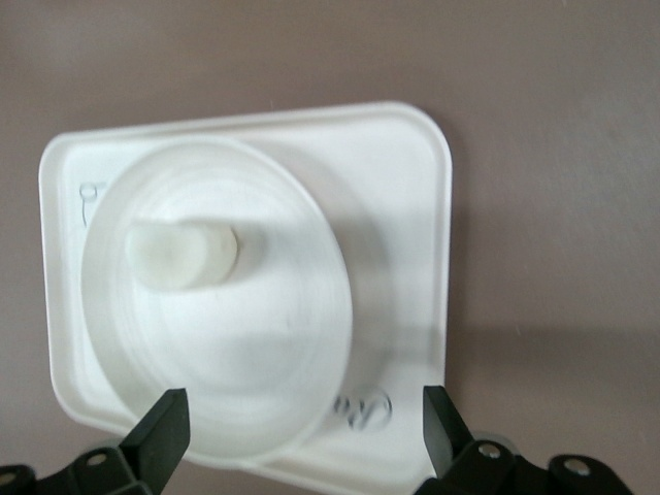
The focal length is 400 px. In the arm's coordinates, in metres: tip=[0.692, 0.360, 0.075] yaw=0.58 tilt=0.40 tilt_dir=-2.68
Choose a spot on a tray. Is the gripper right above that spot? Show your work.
Tray: pixel (402, 206)
Spot straight below the gripper: (359, 345)
Offset right in the image: about 0.025 m
Offset up in the image: about 0.078 m
Image right, in the arm's axes = (cos(yaw), sin(yaw)) = (cos(0.58), sin(0.58)) = (0.836, 0.548)
Image up, in the arm's axes = (-sin(yaw), cos(yaw)) = (-0.548, 0.836)
Move = offset right * image right + offset up * image up = 0.025 * (0.836, 0.548) + 0.078 * (-0.548, 0.836) = (-0.022, 0.079) m
Target = tip + move = (0.692, 0.360) + (-0.022, 0.079) = (0.670, 0.439) m
Length of the move = sqrt((-0.022)^2 + 0.079^2) = 0.082 m
Lined up (within 0.02 m)? 0.082 >= 0.02, so no
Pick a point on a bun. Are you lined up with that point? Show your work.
Bun: pixel (184, 255)
Spot straight below the gripper: (359, 345)
Offset right in the image: about -0.091 m
Offset up in the image: about 0.053 m
Image right, in the arm's axes = (cos(yaw), sin(yaw)) = (cos(0.58), sin(0.58)) = (0.836, 0.548)
Image up, in the arm's axes = (-sin(yaw), cos(yaw)) = (-0.548, 0.836)
Move = offset right * image right + offset up * image up = -0.091 * (0.836, 0.548) + 0.053 * (-0.548, 0.836) = (-0.105, -0.006) m
Target = tip + move = (0.692, 0.360) + (-0.105, -0.006) = (0.587, 0.354) m
Length of the move = sqrt((-0.105)^2 + (-0.006)^2) = 0.105 m
Lined up (within 0.02 m)? 0.105 >= 0.02, so no
